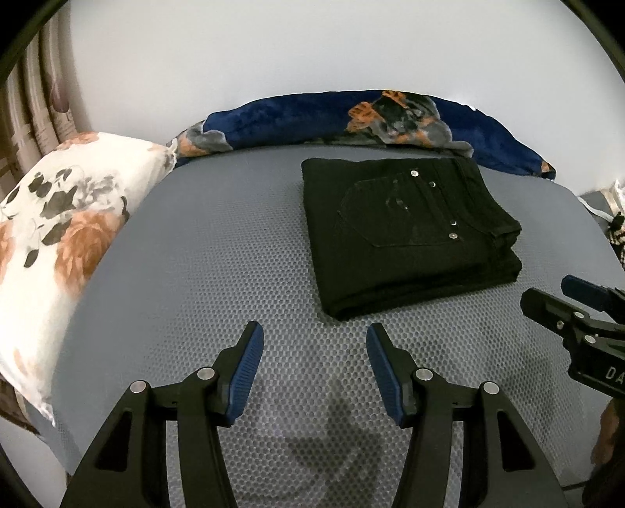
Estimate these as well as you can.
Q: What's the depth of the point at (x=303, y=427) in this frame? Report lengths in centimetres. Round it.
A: 15
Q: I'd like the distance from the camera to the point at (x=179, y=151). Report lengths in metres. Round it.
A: 0.45
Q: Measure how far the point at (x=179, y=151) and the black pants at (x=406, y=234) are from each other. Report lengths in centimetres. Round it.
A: 51
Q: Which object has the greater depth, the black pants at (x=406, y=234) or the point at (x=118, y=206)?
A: point at (x=118, y=206)
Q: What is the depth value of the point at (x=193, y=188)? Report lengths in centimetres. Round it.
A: 38
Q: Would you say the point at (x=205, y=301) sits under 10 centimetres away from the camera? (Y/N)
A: N.
